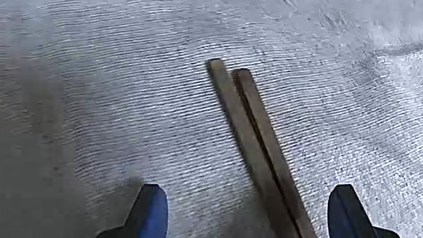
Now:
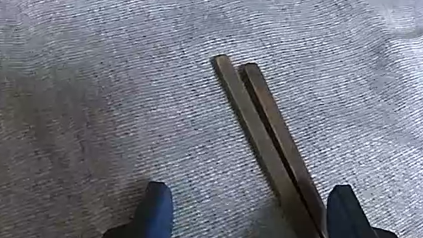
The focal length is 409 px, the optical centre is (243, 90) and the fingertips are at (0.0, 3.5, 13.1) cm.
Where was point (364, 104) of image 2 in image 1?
[348, 115]
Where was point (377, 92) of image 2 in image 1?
[362, 104]
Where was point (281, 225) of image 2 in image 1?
[262, 222]
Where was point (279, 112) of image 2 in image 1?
[267, 116]
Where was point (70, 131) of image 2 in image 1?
[68, 121]
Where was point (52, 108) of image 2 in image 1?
[52, 98]
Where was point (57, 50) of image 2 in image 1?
[60, 43]
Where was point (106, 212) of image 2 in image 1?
[98, 200]
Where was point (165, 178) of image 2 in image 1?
[157, 171]
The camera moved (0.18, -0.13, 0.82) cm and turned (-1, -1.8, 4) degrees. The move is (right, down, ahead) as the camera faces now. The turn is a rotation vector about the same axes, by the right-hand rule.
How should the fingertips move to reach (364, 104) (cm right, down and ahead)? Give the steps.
Same point in image 1: (348, 115)
Lens distortion: small
Without the rotation = (348, 115) rotated by (1, 1.8, -4) degrees = (363, 100)
Shift in y = 100 - 104 = -4 px, too small to triangulate
Depth ≈ 16.7 cm
Right of the camera ≈ 5.1 cm
Down from the camera ≈ 0.6 cm
From the fingertips = (right, down, depth) - fingertips = (5.1, 0.6, 16.7) - (0.0, 3.5, 13.1) = (5.1, -2.9, 3.6) cm
Between the fingers? no
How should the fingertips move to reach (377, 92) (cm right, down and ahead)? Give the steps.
Same point in image 1: (362, 104)
Lens distortion: small
Without the rotation = (362, 104) rotated by (1, 1.8, -4) degrees = (376, 88)
Shift in y = 88 - 92 = -4 px, too small to triangulate
Depth ≈ 17.3 cm
Right of the camera ≈ 5.9 cm
Down from the camera ≈ 0.1 cm
From the fingertips = (right, down, depth) - fingertips = (5.9, 0.1, 17.3) - (0.0, 3.5, 13.1) = (5.9, -3.4, 4.2) cm
Between the fingers? no
